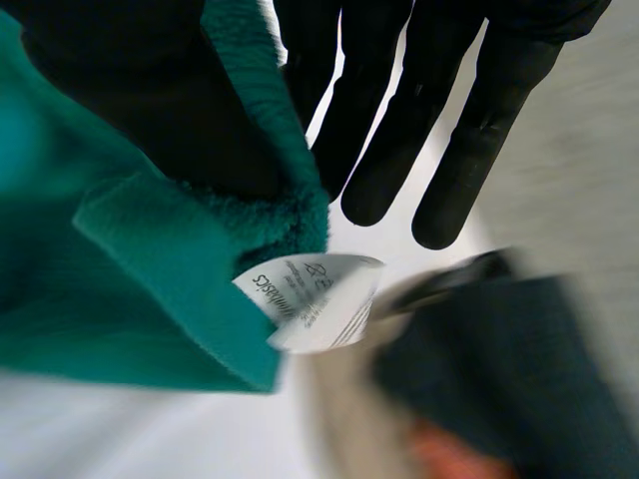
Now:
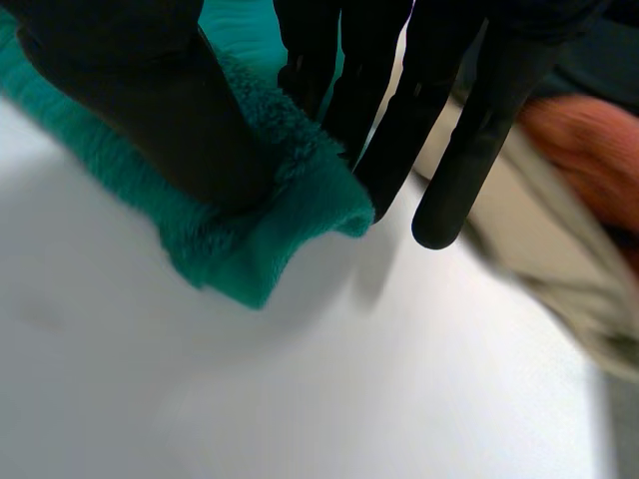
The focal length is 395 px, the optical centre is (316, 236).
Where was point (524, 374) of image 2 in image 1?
out of view
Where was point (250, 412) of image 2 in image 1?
out of view
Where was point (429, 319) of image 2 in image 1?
out of view
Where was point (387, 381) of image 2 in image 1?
out of view
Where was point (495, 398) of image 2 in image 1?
out of view
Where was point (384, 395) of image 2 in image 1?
out of view
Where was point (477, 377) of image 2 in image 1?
out of view
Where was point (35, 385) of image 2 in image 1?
out of view
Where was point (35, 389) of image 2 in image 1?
out of view
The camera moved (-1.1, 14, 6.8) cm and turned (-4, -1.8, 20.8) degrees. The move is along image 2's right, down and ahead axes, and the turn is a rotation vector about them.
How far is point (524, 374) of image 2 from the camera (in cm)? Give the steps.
Same point in image 1: out of view, so can't triangulate
Estimated depth ≈ 18.6 cm
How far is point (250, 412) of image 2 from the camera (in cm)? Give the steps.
Same point in image 1: out of view, so can't triangulate
Estimated depth ≈ 11.5 cm
